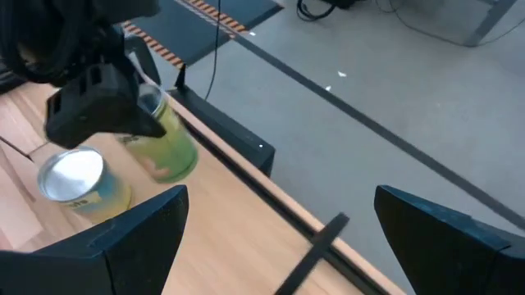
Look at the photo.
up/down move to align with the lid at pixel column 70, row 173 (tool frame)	73 millimetres down
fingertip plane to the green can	177 millimetres
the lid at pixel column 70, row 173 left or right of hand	left
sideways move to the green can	116 millimetres to the left
